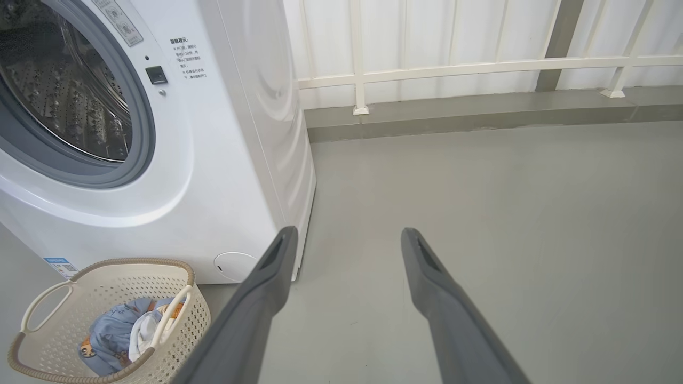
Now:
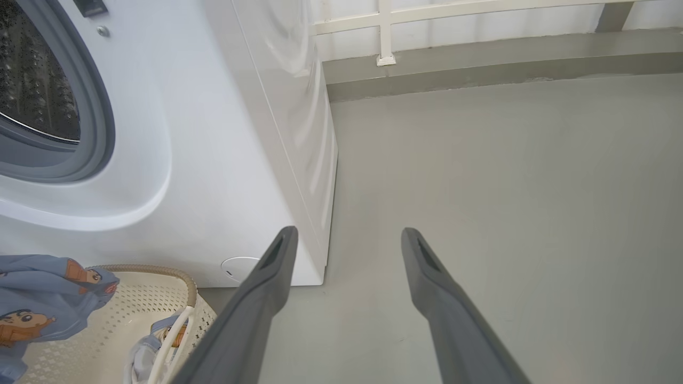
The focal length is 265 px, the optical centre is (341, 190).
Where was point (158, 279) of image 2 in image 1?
[161, 272]
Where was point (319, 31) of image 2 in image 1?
[305, 86]
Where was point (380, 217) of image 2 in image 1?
[346, 234]
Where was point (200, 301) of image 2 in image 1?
[196, 286]
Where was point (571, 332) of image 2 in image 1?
[483, 317]
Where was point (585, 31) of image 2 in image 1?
[526, 90]
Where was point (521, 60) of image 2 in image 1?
[470, 113]
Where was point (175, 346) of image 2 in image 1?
[173, 317]
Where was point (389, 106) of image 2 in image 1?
[362, 147]
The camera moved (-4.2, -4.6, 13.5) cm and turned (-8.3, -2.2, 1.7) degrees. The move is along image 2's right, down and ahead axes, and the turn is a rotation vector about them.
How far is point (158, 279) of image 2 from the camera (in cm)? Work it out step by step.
Match in image 1: (161, 272)
Lens distortion: small
Without the rotation = (161, 272) rotated by (8.3, 2.2, -1.7) degrees = (183, 235)
Shift in y = 235 - 279 = -44 px
Pixels from centre = 235 - 190 = 45 px
Depth = (focal length · move down - pixels from centre · move ahead) / shift = (265 · (-4.6) - 45 · 13.5) / (-44) = (-1219 - 607.5) / (-44) = -1826.5 / (-44) = 41.5 cm
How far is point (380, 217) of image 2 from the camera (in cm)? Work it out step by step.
Match in image 1: (346, 234)
Lens distortion: small
Without the rotation = (346, 234) rotated by (8.3, 2.2, -1.7) degrees = (357, 195)
Shift in x = 357 - 380 = -23 px
Pixels from centre = 357 - 341 = 16 px
Depth = (focal length · move right - pixels from centre · move ahead) / shift = (265 · (-4.2) - 16 · 13.5) / (-23) = (-1113 - 216) / (-23) = -1329 / (-23) = 57.8 cm
